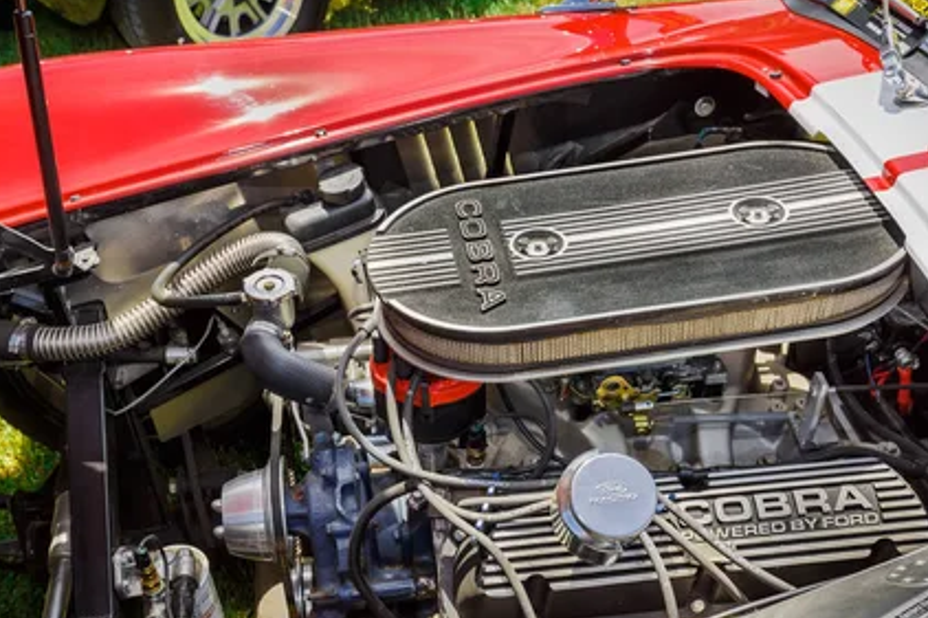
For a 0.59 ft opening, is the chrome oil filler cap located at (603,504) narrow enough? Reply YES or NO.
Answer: YES.
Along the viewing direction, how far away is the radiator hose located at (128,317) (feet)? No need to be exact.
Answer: Roughly 6 ft.
